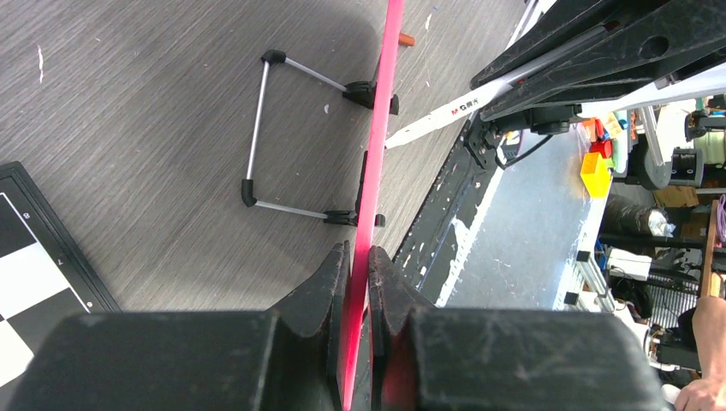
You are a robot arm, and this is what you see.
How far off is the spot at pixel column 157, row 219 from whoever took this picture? Approx. 301 mm.
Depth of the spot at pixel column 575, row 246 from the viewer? Approx. 869 mm.
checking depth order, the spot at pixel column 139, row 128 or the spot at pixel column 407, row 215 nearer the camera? The spot at pixel column 139, row 128.
